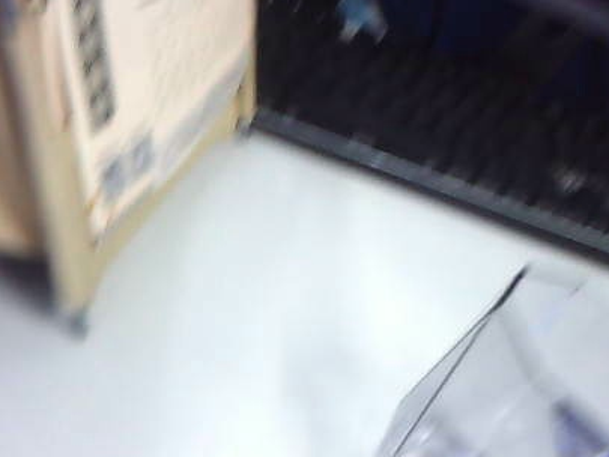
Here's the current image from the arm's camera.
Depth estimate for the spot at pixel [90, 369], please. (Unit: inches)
10.5 inches.
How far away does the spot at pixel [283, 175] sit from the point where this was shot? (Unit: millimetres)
416 millimetres.
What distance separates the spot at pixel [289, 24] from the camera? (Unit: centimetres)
48.0 centimetres.
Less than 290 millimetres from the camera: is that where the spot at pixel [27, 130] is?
Yes.
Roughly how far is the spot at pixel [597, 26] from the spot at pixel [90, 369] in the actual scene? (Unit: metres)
0.413 metres.
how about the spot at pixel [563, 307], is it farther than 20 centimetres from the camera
Yes.
